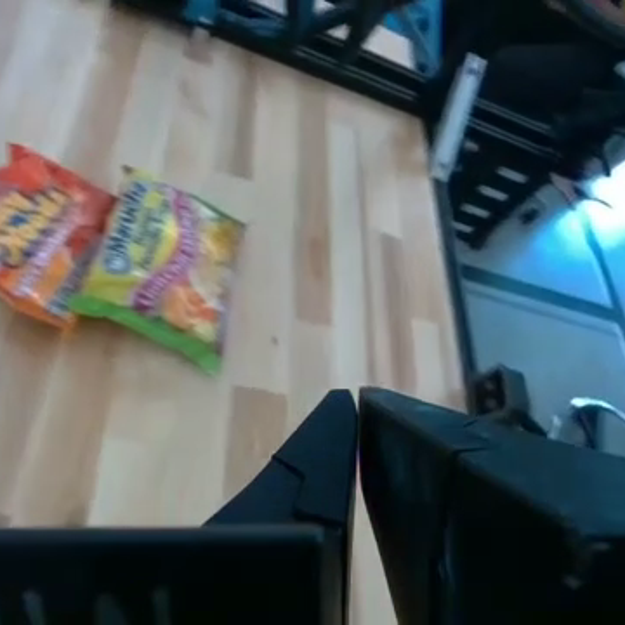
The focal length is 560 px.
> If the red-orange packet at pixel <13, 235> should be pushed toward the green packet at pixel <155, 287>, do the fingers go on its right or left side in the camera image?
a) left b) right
a
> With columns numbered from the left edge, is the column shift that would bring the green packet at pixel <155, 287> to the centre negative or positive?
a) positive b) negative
a
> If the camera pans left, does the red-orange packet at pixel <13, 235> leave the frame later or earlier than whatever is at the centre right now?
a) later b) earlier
a
